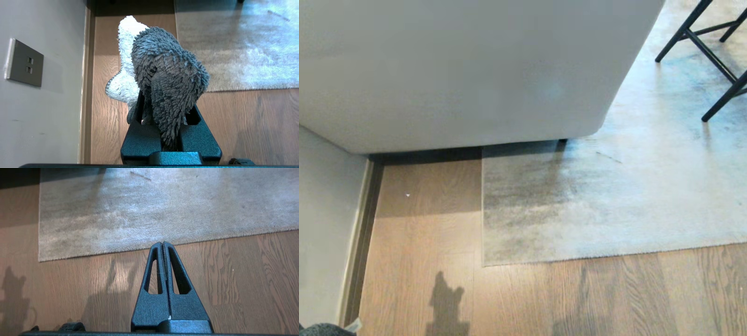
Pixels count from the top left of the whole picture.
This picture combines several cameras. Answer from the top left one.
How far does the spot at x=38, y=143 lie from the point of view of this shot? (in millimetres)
368 mm
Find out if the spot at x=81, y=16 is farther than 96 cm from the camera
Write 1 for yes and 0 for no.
0
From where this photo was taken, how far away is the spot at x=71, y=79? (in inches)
20.9 in
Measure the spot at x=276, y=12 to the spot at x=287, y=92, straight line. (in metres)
0.400 m
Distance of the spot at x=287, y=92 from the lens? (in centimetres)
67.0 cm
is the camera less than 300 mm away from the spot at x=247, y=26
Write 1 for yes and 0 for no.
0
